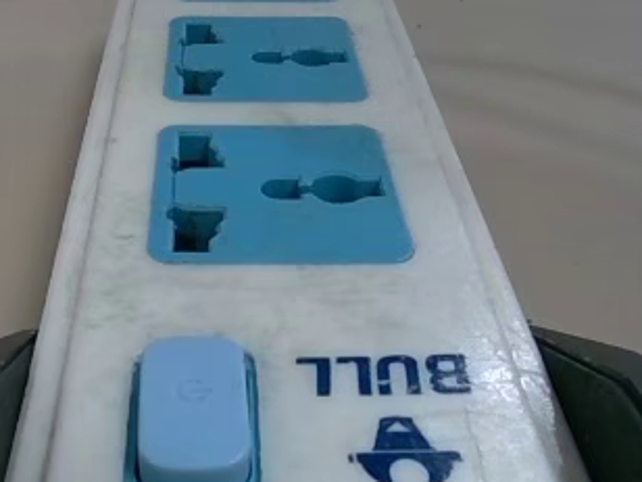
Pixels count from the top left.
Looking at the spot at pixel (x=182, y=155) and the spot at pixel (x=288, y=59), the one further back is the spot at pixel (x=288, y=59).
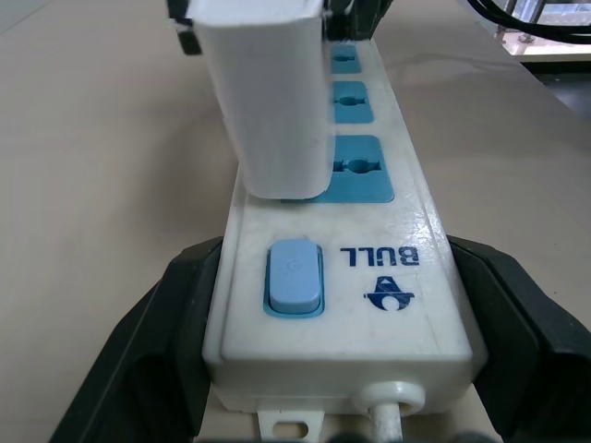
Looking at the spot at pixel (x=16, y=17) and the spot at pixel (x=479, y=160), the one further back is the spot at pixel (x=16, y=17).
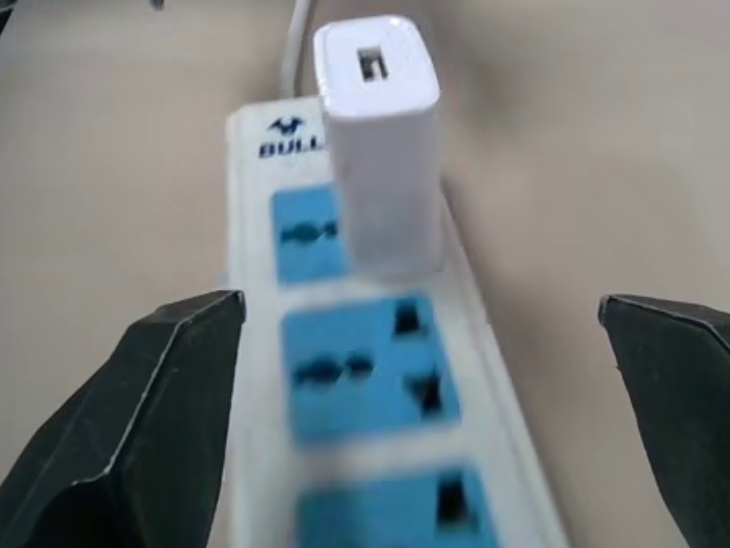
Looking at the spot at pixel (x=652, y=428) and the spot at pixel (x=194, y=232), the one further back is the spot at pixel (x=194, y=232).
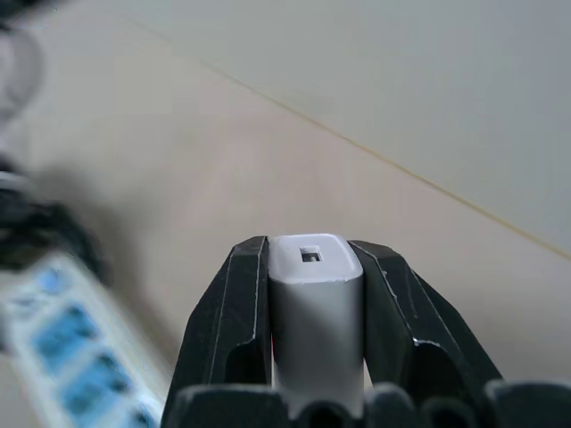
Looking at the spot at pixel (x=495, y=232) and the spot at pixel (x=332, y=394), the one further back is the spot at pixel (x=495, y=232).
